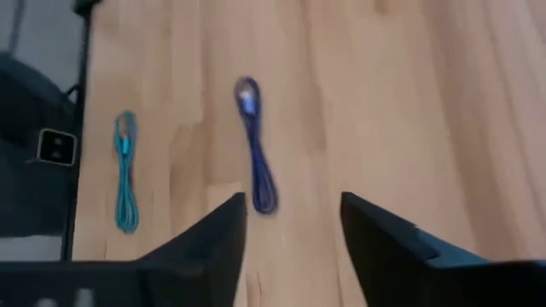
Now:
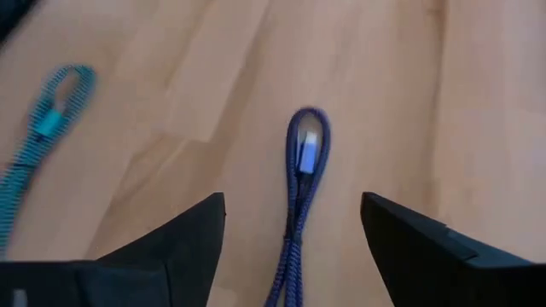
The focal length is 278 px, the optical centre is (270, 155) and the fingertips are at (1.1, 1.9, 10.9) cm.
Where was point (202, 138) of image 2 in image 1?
[199, 119]
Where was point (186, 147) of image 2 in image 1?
[193, 130]
